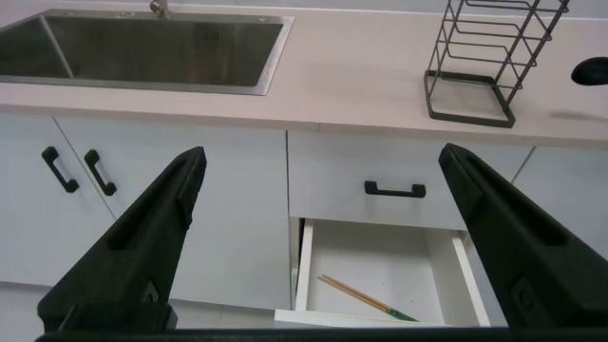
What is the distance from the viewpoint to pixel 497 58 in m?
0.648

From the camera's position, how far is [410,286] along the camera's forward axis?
696 mm

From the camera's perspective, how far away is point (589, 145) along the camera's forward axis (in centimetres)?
43.7

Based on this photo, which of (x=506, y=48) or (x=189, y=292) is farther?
(x=189, y=292)

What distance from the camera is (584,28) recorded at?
82.4 cm

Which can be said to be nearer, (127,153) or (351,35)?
(127,153)

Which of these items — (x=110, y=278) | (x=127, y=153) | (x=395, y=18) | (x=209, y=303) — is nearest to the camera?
(x=110, y=278)

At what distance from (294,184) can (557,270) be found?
1.588ft

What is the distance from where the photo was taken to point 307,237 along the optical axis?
2.051ft

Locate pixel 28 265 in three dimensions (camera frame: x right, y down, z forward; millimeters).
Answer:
(-748, 246, 848)

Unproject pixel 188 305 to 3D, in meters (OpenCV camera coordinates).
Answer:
(-0.355, 0.406, 0.968)

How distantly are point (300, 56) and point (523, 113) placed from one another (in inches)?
15.90

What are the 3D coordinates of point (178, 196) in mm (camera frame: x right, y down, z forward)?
(-41, 7, 102)

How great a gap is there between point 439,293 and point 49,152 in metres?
0.812

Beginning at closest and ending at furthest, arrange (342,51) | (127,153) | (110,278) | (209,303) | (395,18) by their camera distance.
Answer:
(110,278), (127,153), (342,51), (395,18), (209,303)

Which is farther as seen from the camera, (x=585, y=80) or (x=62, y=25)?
(x=62, y=25)

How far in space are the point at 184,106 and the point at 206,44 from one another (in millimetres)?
446

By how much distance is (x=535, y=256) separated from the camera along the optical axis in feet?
0.253

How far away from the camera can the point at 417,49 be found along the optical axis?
2.176 feet

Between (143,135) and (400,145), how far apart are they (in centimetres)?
41.0

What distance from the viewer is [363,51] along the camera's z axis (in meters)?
0.656

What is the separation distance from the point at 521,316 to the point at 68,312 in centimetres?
10.9

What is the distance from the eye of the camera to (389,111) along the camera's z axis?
1.540ft
